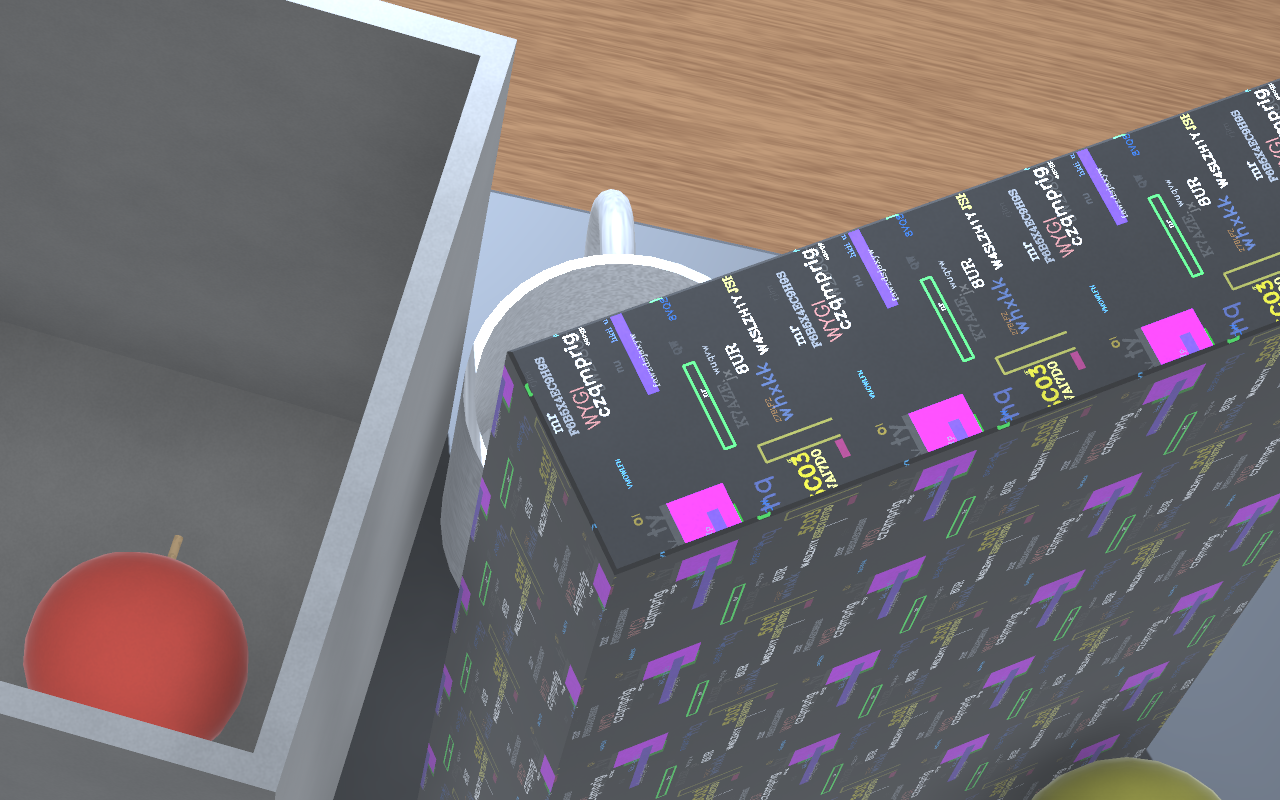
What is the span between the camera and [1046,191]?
76.8 cm

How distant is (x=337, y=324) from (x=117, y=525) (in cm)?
9.1

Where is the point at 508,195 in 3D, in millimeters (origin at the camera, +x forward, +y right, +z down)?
(1117, -40, -62)

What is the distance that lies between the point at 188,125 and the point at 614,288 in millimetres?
143

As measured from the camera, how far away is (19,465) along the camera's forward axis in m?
1.053

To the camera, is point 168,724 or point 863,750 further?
point 168,724

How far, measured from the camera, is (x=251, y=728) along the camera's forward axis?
1.027m

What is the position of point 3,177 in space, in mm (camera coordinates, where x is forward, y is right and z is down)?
(994, -173, -60)

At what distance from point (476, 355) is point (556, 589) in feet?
0.788

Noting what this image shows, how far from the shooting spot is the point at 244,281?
3.321ft

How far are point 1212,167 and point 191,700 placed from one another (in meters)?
0.340

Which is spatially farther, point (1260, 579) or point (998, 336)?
point (1260, 579)

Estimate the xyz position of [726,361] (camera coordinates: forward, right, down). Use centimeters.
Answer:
(74.1, 1.8, -0.8)

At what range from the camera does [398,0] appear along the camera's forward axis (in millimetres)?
2010

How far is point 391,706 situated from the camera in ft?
3.410

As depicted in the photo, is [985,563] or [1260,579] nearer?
[985,563]

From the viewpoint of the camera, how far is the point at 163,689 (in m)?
0.972

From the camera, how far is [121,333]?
1.060 meters

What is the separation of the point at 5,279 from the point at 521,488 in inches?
12.99

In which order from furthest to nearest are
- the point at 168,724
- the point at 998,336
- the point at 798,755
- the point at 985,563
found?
the point at 168,724 > the point at 798,755 > the point at 985,563 > the point at 998,336

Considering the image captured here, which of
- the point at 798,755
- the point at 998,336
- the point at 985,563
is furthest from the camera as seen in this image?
the point at 798,755

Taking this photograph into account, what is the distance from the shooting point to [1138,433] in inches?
30.89

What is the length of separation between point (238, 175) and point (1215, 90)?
3.856ft
